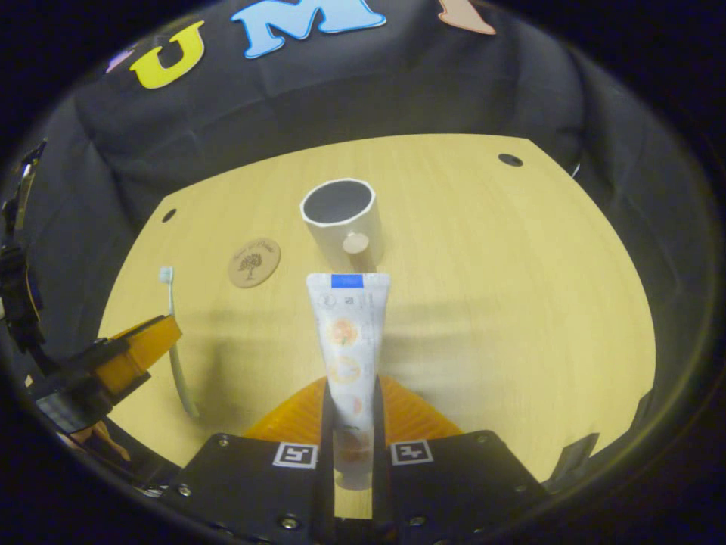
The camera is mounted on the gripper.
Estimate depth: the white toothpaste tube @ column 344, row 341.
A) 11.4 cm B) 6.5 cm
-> A
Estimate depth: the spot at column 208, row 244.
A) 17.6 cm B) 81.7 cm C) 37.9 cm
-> C
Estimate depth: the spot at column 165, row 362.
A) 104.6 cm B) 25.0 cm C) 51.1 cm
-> B
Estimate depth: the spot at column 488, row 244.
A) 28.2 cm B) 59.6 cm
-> A
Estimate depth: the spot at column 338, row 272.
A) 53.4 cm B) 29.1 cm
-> B
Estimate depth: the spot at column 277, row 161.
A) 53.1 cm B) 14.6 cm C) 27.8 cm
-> A
